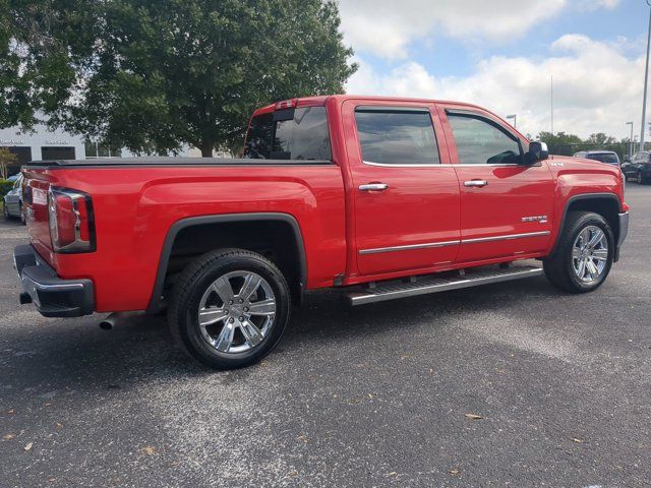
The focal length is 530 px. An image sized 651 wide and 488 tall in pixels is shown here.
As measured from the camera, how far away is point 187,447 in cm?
278

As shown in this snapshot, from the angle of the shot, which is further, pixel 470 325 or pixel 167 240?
pixel 470 325

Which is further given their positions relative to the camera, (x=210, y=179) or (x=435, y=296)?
(x=435, y=296)

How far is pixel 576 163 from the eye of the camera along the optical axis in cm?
555

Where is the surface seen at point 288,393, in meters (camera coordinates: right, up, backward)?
(-0.24, -0.96, -3.38)

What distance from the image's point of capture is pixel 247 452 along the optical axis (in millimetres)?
2725

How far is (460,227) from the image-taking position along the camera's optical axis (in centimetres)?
471

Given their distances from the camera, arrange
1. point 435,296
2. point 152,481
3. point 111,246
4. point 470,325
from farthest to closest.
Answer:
point 435,296, point 470,325, point 111,246, point 152,481

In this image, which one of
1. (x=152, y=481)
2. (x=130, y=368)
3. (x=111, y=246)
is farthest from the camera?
(x=130, y=368)

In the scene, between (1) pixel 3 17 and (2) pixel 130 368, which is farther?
(1) pixel 3 17

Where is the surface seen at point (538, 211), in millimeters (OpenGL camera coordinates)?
(2106, 317, -5207)

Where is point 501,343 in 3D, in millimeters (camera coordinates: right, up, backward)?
(1425, -801, -4254)

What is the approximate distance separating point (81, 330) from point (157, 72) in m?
12.3

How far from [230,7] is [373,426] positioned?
15.2 m

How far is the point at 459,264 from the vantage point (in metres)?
4.86

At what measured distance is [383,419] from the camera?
3.04m

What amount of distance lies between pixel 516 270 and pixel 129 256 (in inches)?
144

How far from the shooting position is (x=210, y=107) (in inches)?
701

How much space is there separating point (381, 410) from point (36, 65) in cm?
1599

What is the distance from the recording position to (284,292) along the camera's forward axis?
3.87 m

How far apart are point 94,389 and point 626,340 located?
13.3ft

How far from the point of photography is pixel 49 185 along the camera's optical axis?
3.27 m

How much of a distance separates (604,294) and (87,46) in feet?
53.6
